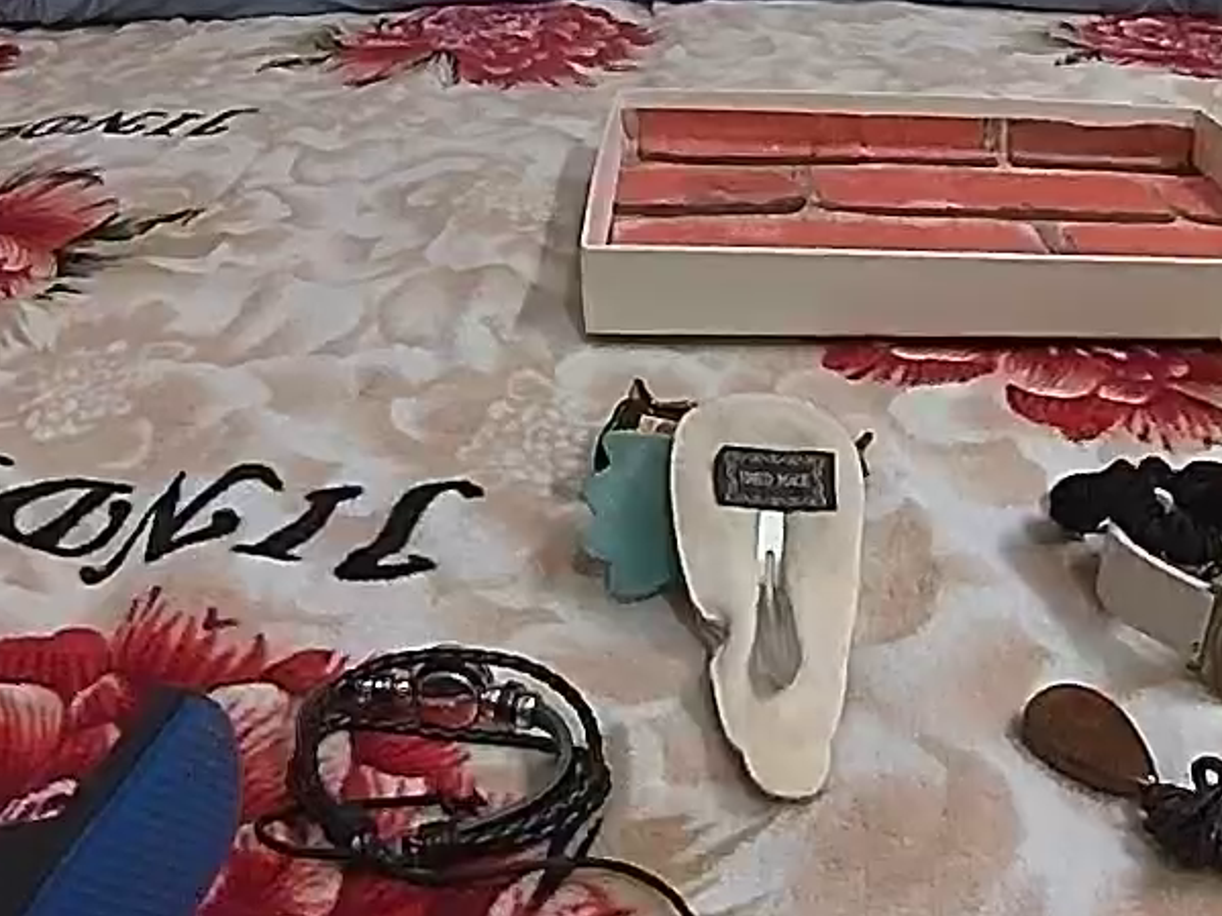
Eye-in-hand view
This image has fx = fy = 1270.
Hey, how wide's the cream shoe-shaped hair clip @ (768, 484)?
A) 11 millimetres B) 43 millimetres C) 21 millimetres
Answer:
B
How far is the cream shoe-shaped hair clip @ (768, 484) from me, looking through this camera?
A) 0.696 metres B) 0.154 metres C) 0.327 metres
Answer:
C
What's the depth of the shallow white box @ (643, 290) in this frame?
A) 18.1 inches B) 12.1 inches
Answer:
A
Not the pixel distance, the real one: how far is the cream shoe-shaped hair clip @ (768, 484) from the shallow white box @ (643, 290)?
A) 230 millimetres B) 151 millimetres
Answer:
B
